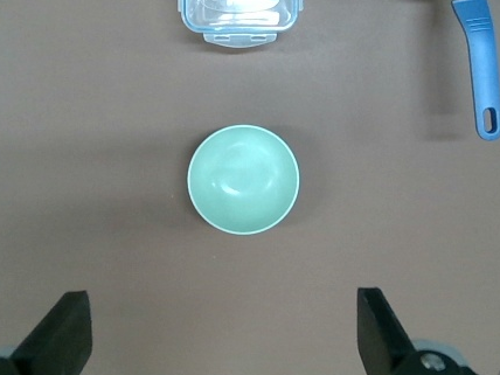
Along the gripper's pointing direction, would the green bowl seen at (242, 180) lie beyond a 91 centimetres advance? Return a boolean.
False
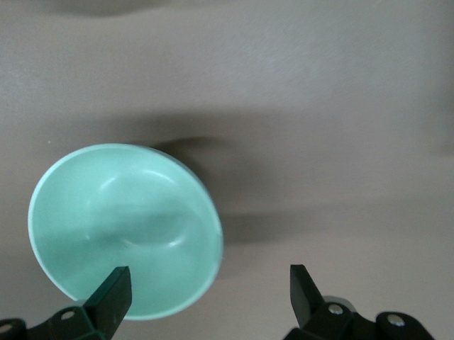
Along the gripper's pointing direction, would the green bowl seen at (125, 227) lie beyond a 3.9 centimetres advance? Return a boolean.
True
